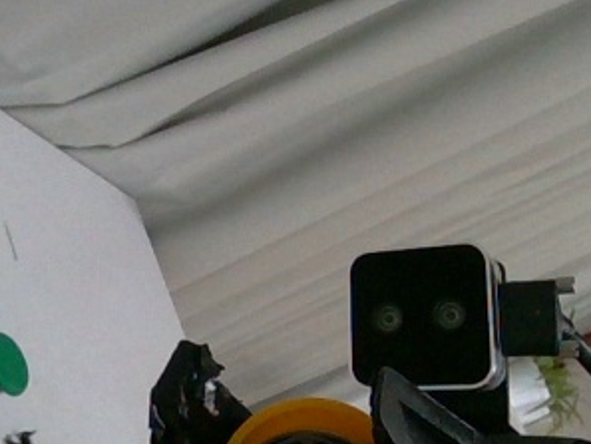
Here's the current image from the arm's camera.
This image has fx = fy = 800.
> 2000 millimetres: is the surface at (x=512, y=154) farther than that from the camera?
no
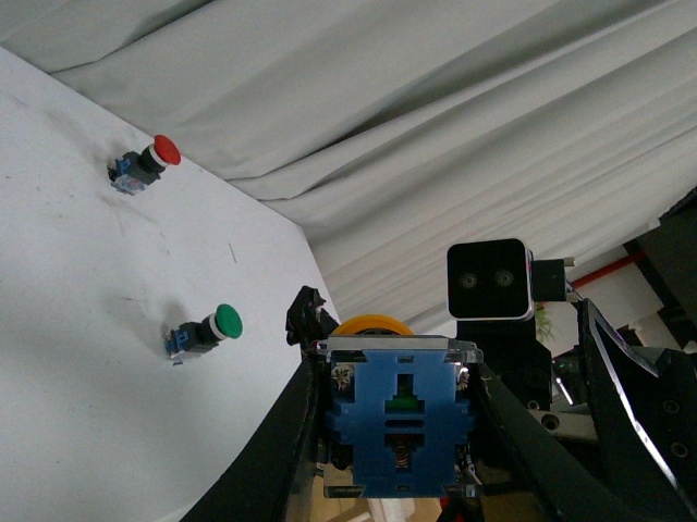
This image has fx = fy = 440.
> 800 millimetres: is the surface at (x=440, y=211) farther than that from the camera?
yes
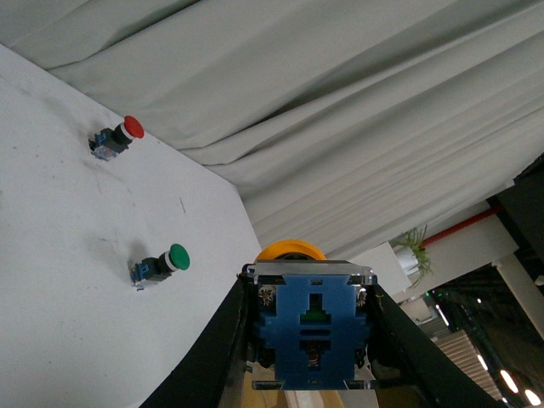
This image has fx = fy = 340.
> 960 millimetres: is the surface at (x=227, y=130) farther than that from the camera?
no
